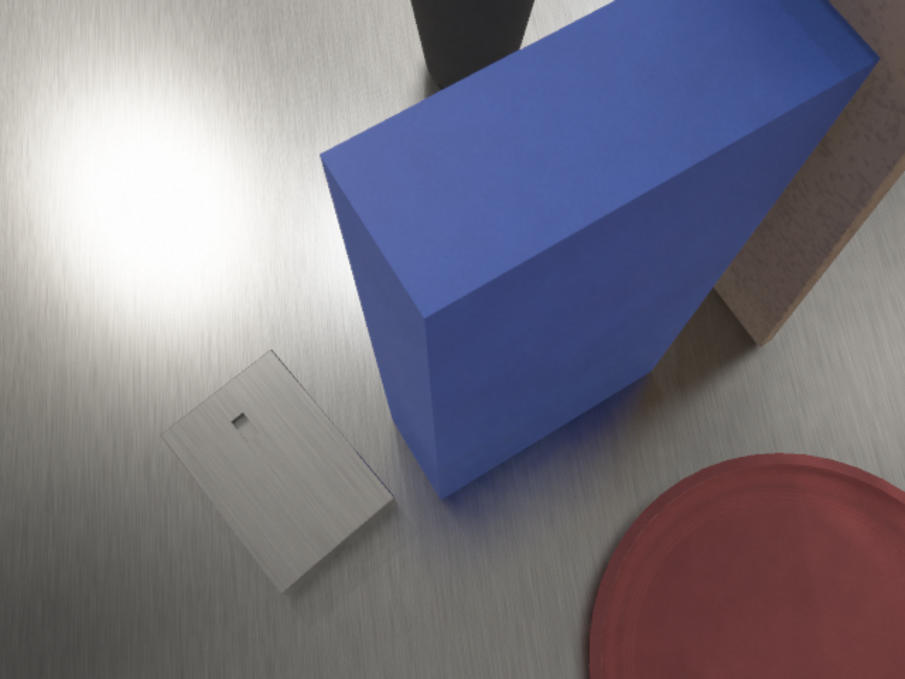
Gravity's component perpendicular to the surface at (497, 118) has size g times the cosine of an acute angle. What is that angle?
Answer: 0 degrees.
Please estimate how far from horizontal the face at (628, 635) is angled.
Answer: 17 degrees.
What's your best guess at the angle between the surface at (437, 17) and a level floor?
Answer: 83 degrees.
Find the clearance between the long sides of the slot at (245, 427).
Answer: 0.6 centimeters.
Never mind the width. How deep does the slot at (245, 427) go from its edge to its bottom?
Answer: 0.4 centimeters.
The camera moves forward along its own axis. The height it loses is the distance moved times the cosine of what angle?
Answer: 19 degrees.
